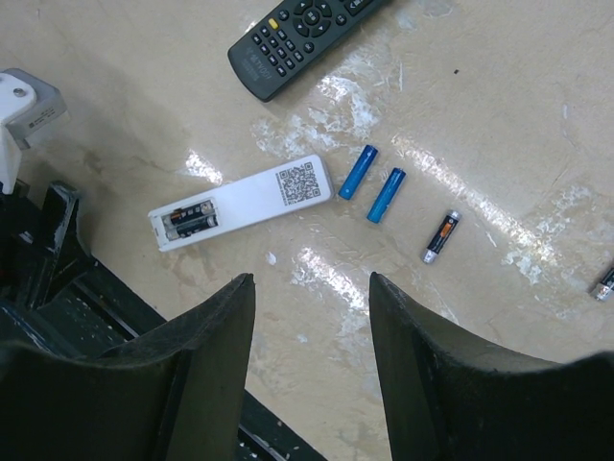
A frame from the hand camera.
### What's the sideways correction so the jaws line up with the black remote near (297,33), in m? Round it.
left by 0.01

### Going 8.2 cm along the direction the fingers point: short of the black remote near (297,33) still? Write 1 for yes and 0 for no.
1

